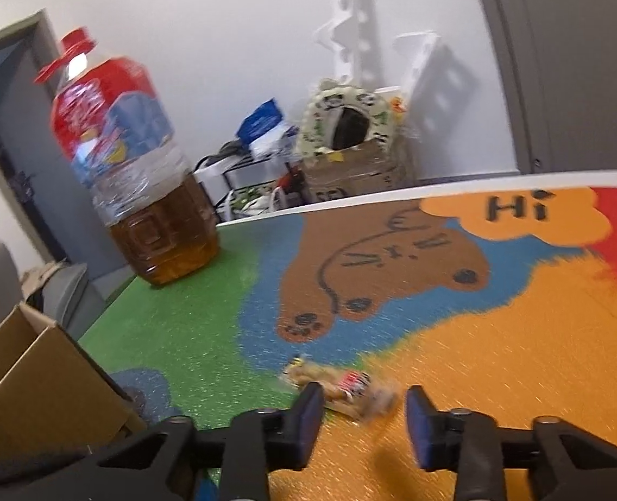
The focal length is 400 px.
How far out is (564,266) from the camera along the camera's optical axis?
215mm

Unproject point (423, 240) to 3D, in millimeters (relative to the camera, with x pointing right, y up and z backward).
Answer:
(87, 8, -298)

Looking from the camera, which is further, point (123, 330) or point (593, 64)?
point (593, 64)

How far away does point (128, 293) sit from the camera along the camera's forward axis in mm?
455

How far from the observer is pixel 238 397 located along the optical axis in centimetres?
23.7

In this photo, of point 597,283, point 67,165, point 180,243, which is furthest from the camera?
point 67,165

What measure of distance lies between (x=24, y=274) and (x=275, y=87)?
1601 millimetres

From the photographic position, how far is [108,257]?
2.899 metres

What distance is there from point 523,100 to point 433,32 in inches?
18.28

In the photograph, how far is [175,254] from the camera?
0.409 meters

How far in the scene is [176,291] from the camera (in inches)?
15.84

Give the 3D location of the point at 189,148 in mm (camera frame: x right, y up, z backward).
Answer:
(-738, 632, -2384)

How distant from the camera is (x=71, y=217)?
274.0 cm

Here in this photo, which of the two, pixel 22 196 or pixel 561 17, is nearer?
pixel 561 17

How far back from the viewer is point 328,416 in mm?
198

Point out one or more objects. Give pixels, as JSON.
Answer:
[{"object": "tan snack packet", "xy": [345, 385]}]

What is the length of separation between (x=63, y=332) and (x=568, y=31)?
172.3 centimetres

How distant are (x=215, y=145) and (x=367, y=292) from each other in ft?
7.192
